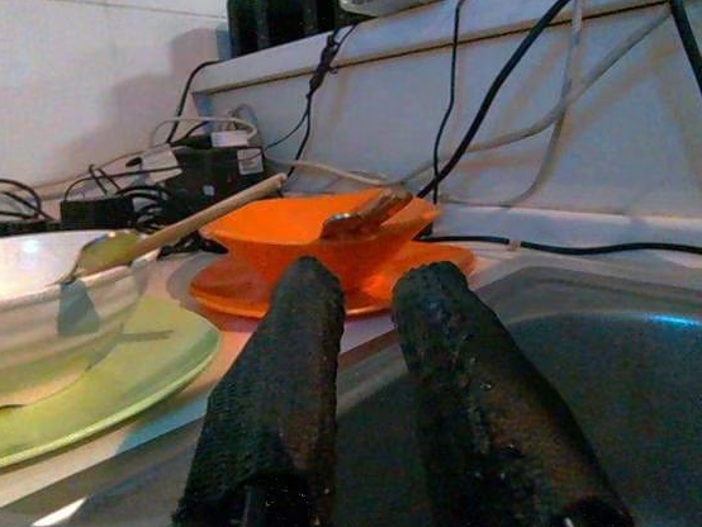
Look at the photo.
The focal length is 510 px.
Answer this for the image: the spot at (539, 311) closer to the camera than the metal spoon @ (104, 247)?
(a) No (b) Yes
(a) No
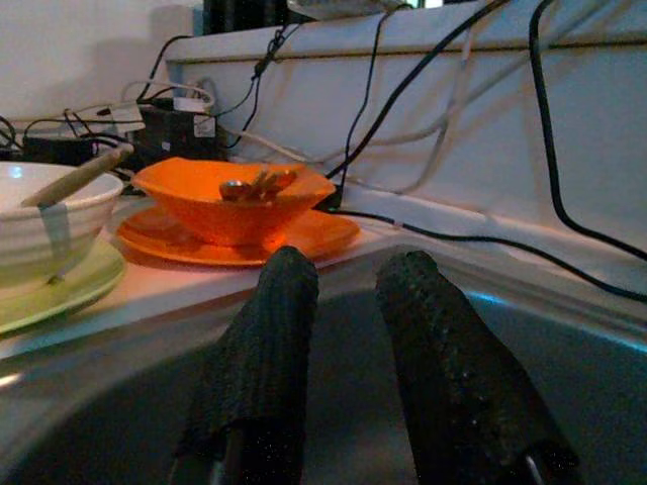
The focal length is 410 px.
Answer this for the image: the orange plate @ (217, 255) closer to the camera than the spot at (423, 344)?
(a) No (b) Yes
(a) No
